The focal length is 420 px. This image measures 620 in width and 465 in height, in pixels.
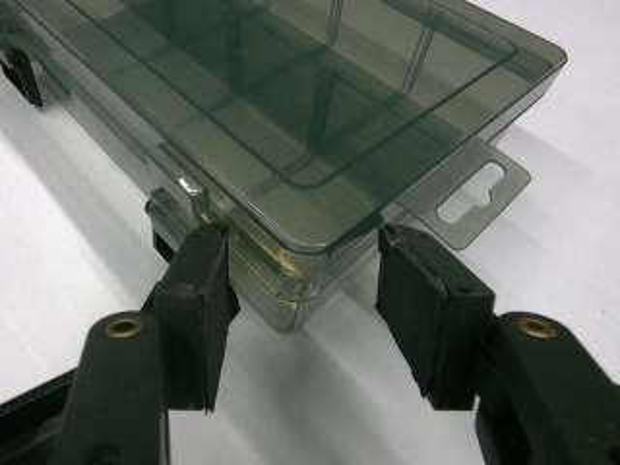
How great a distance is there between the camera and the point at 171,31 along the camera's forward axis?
200 mm

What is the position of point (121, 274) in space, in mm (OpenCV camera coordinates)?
(-63, 14, 134)

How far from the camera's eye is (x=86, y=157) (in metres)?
0.159

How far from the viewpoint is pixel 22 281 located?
0.128m

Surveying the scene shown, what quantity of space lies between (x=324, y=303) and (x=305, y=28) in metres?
0.153

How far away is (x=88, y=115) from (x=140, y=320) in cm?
11.8

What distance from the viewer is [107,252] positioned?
0.451ft

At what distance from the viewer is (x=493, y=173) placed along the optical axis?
181mm

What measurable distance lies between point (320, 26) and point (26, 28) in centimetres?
13.3

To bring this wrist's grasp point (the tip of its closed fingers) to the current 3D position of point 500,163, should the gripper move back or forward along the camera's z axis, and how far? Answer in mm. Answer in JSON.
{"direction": "forward", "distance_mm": 23}

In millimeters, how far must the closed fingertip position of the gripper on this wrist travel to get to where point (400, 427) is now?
55

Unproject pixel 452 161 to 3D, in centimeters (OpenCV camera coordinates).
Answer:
(3.4, -1.7, 10.6)

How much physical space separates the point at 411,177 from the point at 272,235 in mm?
35

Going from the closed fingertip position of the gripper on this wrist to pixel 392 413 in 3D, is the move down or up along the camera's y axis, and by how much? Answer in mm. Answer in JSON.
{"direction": "down", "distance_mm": 45}

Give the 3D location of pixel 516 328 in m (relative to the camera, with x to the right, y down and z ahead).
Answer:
(0.032, 0.015, 0.069)

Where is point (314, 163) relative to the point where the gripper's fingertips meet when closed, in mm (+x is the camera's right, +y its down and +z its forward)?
(3, -34, 56)

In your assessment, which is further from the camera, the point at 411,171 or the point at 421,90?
the point at 421,90

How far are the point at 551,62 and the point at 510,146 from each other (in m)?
0.045

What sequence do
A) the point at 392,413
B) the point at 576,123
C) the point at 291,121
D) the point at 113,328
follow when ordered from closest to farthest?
the point at 113,328
the point at 392,413
the point at 291,121
the point at 576,123

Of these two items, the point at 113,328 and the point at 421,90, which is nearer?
the point at 113,328

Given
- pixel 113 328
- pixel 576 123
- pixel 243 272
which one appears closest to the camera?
pixel 113 328

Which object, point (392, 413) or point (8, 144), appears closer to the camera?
point (392, 413)

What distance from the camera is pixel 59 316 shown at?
0.123 meters

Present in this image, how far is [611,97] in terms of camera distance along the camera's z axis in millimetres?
221

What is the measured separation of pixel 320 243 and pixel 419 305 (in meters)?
0.026

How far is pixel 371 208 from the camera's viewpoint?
89 mm

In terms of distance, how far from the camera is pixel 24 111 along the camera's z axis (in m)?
0.169
